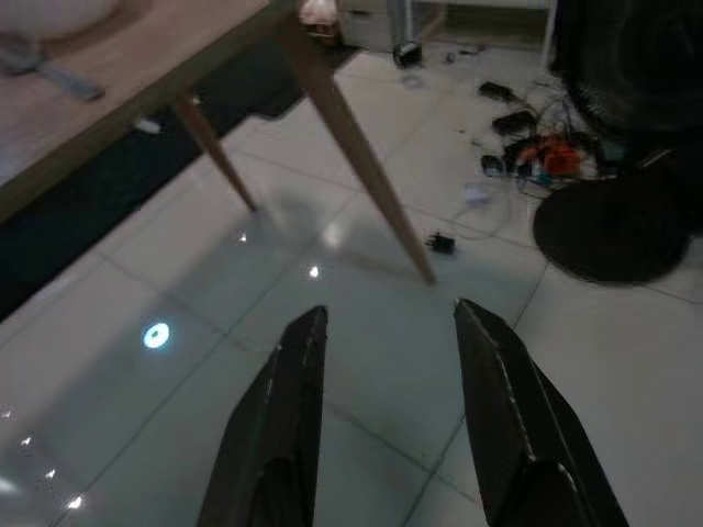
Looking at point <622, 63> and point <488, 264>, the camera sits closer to point <622, 63>.
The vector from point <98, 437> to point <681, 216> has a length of one hundred thirty-two centimetres.
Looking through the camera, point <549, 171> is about one hundred thirteen centimetres away.
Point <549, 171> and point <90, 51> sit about one hundred four centimetres from each other.
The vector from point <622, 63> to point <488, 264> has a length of forty-six centimetres.
